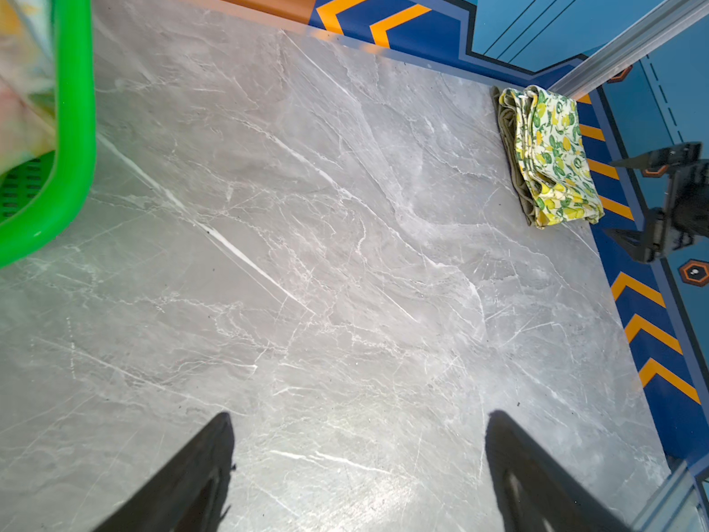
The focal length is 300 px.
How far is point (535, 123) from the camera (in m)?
0.507
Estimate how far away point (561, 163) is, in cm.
53.1
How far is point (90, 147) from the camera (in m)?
0.164
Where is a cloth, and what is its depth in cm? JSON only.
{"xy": [537, 116], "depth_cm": 50.4}
